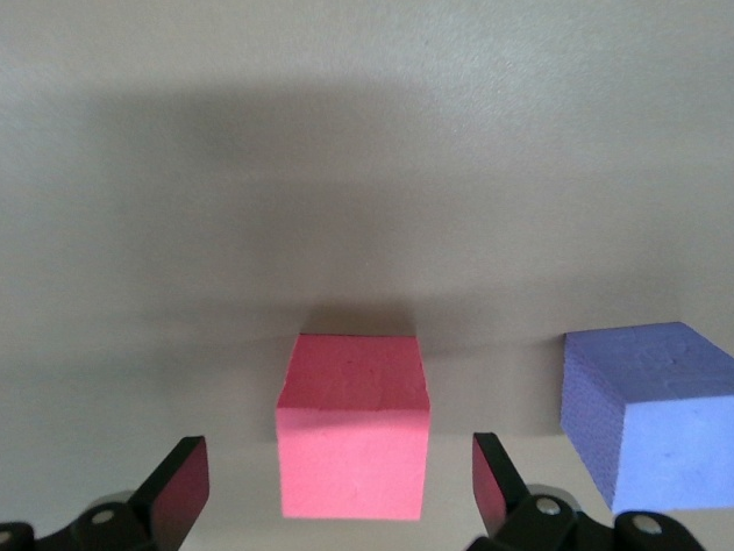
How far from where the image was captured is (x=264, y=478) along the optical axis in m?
0.262

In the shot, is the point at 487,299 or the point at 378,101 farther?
the point at 487,299

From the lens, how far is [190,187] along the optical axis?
0.201 meters

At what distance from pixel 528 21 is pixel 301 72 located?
9.3 cm

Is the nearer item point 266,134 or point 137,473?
point 266,134

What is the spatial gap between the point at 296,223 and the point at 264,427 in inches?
4.65

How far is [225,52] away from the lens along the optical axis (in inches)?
7.13

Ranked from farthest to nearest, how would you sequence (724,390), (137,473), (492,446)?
(137,473) > (724,390) > (492,446)

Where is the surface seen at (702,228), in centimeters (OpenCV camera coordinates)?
(15.7, -2.2, 20.8)

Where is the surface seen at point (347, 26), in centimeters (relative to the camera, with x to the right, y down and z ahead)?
(-0.8, -9.9, 17.8)

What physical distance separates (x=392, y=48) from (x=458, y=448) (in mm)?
208

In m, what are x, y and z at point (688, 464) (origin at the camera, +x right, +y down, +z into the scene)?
(0.133, 0.078, 0.183)

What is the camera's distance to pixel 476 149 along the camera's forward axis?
19.5 cm

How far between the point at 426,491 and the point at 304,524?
0.259 feet

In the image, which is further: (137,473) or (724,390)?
(137,473)

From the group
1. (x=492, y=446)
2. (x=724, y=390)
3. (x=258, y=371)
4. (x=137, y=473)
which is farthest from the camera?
(x=137, y=473)

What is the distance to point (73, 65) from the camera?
0.599ft

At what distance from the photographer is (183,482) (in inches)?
5.06

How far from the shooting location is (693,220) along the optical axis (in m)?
0.207

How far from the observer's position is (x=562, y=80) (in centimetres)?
18.5

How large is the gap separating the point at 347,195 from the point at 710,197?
16.6cm

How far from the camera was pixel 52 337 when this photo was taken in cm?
22.8

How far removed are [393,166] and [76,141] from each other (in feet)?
0.451
